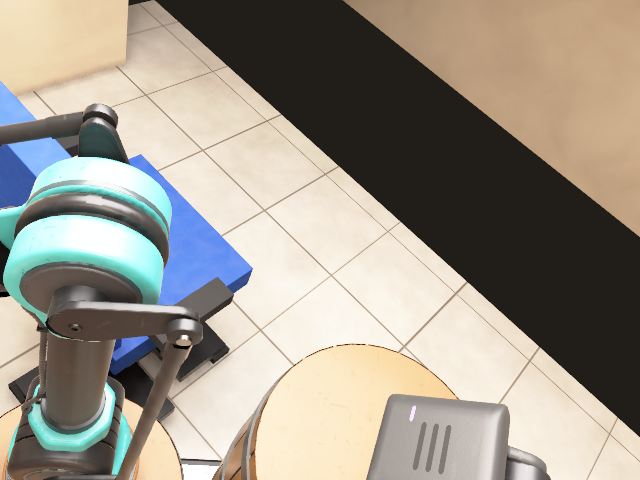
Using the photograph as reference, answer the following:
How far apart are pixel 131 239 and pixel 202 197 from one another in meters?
1.939

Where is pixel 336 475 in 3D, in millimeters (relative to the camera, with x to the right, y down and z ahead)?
(22, 320, 761)

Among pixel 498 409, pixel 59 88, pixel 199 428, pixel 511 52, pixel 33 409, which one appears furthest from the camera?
pixel 511 52

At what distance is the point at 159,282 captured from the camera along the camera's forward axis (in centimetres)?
42.5

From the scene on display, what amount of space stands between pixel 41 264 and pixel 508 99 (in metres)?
3.196

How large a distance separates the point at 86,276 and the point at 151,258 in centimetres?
4.7

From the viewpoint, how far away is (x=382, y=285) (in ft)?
7.592

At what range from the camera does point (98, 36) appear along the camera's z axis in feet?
7.916

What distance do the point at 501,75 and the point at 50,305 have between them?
3174mm

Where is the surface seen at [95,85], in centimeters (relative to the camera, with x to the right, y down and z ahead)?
(-100.0, -68.8, 249.7)

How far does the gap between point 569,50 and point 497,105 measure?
0.500 meters

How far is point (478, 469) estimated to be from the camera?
33.1 centimetres

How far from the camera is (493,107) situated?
3283mm

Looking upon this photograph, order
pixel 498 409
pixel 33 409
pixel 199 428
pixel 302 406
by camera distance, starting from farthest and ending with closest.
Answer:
pixel 199 428
pixel 302 406
pixel 33 409
pixel 498 409

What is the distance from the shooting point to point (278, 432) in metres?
0.772

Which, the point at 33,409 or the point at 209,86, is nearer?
the point at 33,409

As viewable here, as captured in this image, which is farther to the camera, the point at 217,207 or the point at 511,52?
the point at 511,52

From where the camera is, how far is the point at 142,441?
22.08 inches

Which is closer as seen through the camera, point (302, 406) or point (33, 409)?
point (33, 409)

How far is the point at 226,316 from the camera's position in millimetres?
2010

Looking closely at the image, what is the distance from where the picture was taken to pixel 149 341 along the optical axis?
129.7cm

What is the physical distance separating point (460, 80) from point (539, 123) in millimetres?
532

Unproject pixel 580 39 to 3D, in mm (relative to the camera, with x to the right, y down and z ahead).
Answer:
(1306, -1005, 2808)
